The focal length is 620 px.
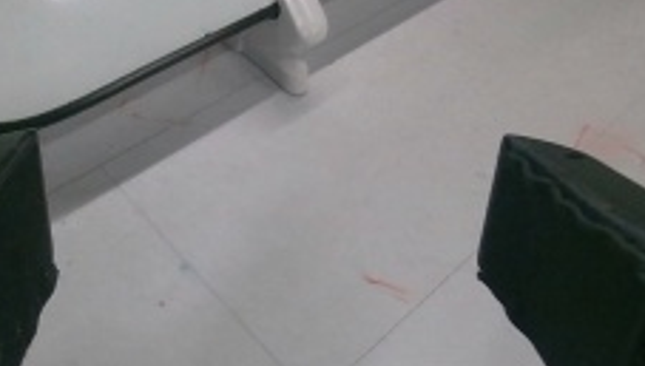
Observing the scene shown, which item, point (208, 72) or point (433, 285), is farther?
point (208, 72)

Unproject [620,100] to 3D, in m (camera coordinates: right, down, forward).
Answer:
(0.113, -0.031, 0.258)

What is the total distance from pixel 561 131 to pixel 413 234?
0.081 metres

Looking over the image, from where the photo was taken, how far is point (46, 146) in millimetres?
179

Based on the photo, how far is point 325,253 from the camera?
0.180m

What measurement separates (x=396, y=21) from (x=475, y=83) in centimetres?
4.1

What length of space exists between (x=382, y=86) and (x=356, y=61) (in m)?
0.015

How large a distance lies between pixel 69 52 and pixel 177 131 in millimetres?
49

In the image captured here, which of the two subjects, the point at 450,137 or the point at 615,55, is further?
the point at 615,55

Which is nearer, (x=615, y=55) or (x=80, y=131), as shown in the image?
(x=80, y=131)

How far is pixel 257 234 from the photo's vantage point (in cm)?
17.8

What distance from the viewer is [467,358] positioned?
0.563ft

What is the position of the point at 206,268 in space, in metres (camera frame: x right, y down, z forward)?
(-0.032, 0.024, 0.167)

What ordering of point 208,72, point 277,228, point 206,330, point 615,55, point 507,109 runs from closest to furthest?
1. point 206,330
2. point 277,228
3. point 208,72
4. point 507,109
5. point 615,55

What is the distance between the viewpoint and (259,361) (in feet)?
0.508

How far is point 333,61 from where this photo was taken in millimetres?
232

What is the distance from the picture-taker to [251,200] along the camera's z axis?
185mm

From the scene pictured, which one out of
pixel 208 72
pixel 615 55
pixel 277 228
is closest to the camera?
pixel 277 228

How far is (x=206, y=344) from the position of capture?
6.05 inches

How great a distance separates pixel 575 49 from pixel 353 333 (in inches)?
6.64

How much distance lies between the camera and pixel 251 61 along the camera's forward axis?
221 millimetres

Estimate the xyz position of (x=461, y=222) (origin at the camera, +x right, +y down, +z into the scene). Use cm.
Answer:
(4.3, 1.3, 20.0)

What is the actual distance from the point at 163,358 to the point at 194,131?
77 mm
